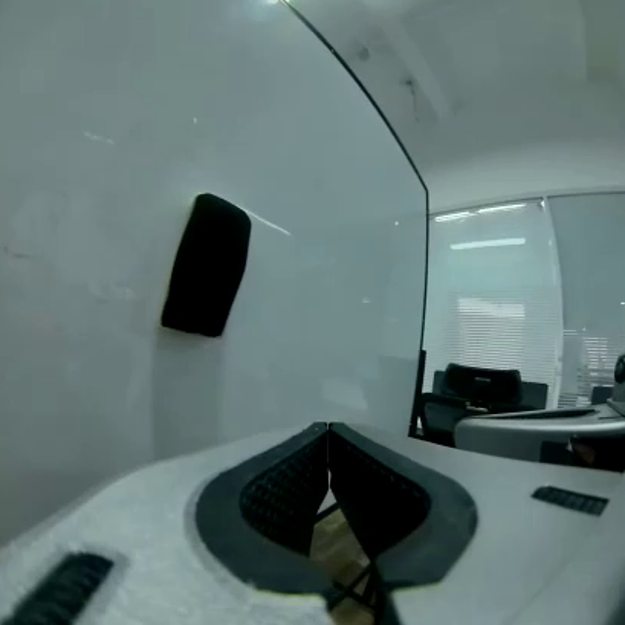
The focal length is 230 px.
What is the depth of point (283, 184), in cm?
24.8
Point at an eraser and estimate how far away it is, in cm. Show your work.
Location: (207, 265)
Edge pixels: (176, 256), (242, 278)
Size in the image = √((242 − 176)² + (278 − 256)²) = 70 px
Physical size ≈ 5.8 cm
Distance from the camera = focal length × physical size / size in the image = 230 × 5.8 / 70 = 19.1 cm
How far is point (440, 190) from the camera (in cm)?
171.7
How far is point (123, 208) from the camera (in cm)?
12.9
